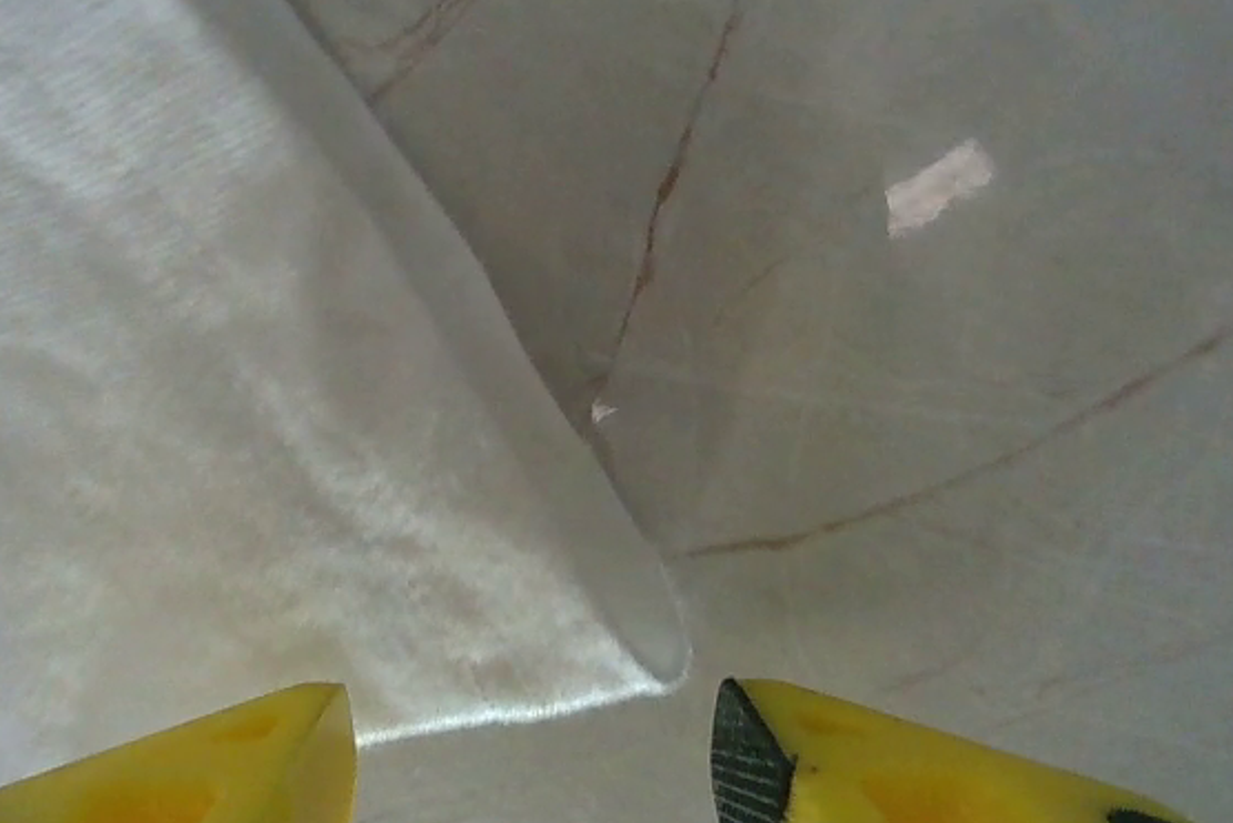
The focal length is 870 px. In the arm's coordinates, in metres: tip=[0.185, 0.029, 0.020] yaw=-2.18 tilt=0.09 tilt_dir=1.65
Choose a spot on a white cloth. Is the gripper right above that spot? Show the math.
White cloth: pixel (191, 429)
Going straight down, the gripper lands at: (540, 640)
Gap right in the picture ≈ -0.036 m
Gap up in the picture ≈ 0.029 m
Picture right, in the arm's axes = (cos(yaw), sin(yaw)) = (cos(-2.18), sin(-2.18)) = (-0.572, -0.820)
Picture up, in the arm's axes = (-sin(yaw), cos(yaw)) = (0.820, -0.572)
Move = gap right × picture right + gap up × picture up = -0.036 × (-0.572, -0.820) + 0.029 × (0.820, -0.572) = (0.044, 0.013) m
Target = tip + move = (0.185, 0.029) + (0.044, 0.013) = (0.229, 0.042) m
Distance to move = √(0.044² + 0.013²) = 0.046 m
Lined up (within 0.02 m)? 0.046 ≥ 0.02, so no
